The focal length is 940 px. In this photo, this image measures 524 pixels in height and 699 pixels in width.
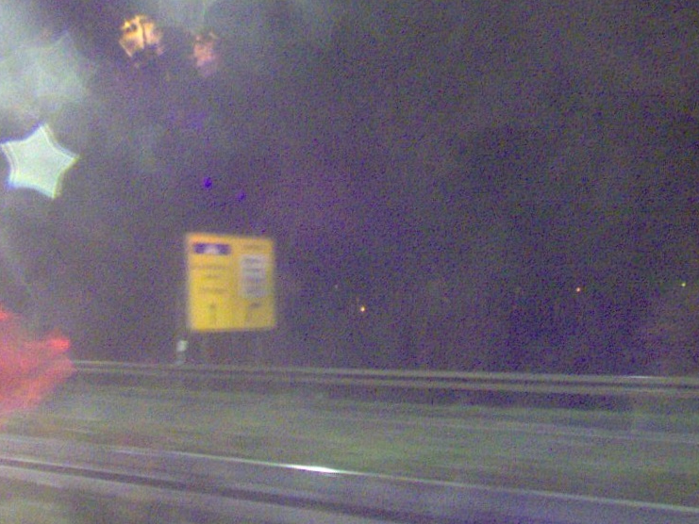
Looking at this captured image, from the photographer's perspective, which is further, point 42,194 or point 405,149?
point 42,194

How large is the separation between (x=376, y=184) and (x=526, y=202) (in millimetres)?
14440

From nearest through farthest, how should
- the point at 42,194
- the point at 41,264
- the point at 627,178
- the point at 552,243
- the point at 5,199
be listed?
the point at 627,178, the point at 552,243, the point at 41,264, the point at 42,194, the point at 5,199

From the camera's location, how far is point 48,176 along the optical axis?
65.5 m

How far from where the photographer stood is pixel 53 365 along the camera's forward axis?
81.1 ft

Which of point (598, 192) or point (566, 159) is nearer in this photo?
point (598, 192)

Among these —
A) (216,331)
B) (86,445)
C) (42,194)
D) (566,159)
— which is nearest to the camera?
(86,445)

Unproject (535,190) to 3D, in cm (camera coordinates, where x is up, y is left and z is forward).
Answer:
(367, -989, 5085)

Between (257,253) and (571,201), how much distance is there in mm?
30319

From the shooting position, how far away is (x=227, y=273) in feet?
73.6

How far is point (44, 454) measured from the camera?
563cm

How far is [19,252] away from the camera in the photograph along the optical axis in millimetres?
71093

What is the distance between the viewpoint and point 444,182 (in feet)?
104

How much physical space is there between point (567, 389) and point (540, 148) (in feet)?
116

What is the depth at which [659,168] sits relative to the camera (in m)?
39.9

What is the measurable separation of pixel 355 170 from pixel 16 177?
3417 cm

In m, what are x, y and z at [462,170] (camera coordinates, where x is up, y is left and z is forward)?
(2.95, -3.74, 31.64)

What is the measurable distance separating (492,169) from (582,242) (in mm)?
14485

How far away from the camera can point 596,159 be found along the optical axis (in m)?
41.8

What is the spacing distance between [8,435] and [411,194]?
2733 cm

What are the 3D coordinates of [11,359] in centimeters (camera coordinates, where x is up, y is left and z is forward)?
(-168, 598, 1643)

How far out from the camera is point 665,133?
39.3 metres

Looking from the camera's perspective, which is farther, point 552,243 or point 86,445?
point 552,243
